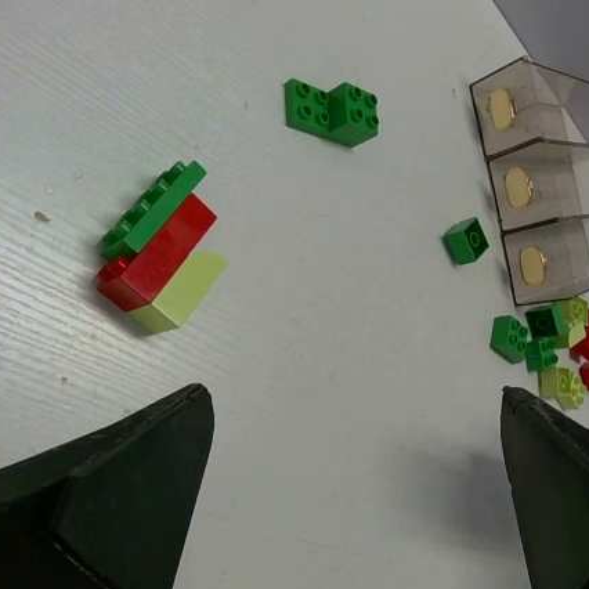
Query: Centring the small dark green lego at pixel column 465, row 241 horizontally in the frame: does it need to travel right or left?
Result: Left.
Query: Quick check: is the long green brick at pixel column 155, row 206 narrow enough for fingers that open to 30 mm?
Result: Yes.
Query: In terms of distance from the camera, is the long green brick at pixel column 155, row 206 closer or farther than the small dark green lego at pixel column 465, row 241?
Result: Closer.
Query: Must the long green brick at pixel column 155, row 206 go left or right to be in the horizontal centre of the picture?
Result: Right.
